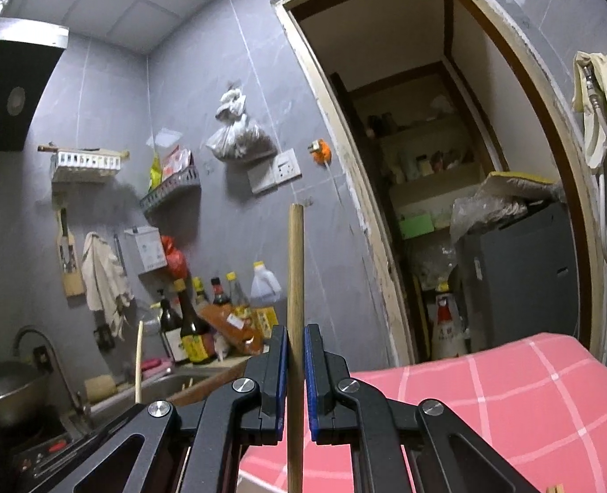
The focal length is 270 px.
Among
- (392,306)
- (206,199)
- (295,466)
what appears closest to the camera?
(295,466)

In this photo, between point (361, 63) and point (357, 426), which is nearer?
point (357, 426)

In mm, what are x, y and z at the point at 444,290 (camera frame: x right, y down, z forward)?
(954, 287, 1650)

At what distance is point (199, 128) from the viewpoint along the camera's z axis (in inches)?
36.48

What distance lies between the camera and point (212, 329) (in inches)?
30.36

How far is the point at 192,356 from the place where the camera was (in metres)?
0.728

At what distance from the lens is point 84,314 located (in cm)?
61.3

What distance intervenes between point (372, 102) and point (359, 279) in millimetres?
1736

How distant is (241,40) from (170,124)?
46.7cm

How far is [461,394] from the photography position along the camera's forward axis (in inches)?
10.31

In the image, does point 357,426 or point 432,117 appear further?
point 432,117

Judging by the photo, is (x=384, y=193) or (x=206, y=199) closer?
(x=206, y=199)

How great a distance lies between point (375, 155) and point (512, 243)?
1225 mm

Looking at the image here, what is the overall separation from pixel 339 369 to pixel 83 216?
0.970m

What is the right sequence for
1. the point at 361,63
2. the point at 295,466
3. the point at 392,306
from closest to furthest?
the point at 295,466
the point at 392,306
the point at 361,63

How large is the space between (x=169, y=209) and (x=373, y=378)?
3.216 ft

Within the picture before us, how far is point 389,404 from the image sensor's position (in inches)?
2.78

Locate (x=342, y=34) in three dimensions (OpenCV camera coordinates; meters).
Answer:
(0.260, -1.350, 1.328)

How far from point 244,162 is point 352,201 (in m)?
0.350

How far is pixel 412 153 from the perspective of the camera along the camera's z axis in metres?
1.827

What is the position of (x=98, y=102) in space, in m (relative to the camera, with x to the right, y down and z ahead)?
(-0.857, -0.635, 0.788)

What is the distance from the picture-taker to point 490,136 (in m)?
1.407

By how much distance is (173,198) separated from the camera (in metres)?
0.957
